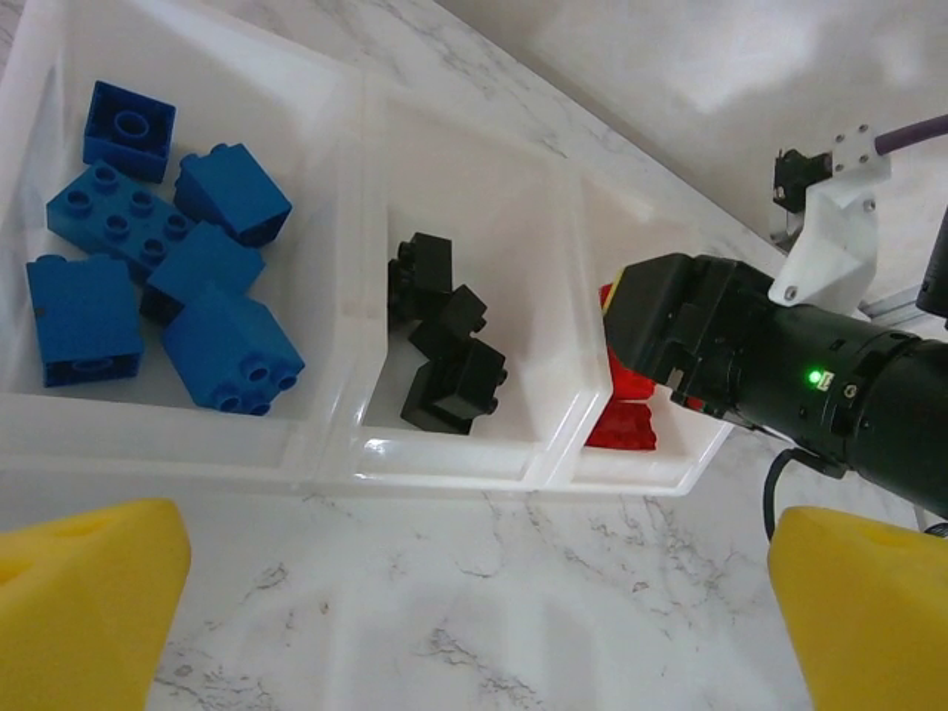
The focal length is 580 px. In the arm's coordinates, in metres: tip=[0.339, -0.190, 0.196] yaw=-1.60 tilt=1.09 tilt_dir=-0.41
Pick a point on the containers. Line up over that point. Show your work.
Containers: at (446, 464)
Going straight down, the gripper lands at: (216, 586)
Offset right in the image ≈ 0.080 m
Offset up in the image ≈ 0.054 m
Image right, in the arm's axes = (cos(yaw), sin(yaw)) = (cos(-1.60), sin(-1.60)) = (-0.029, -1.000)
Image up, in the arm's axes = (-sin(yaw), cos(yaw)) = (1.000, -0.029)
Move = offset right × image right + offset up × image up = 0.080 × (-0.029, -1.000) + 0.054 × (1.000, -0.029) = (0.052, -0.082) m
Target = tip + move = (0.339, -0.190) + (0.052, -0.082) = (0.391, -0.272) m
Length of the move = √(0.052² + (-0.082)²) = 0.097 m
Lined up before the move (within 0.02 m)? 0.097 ≥ 0.02, so no
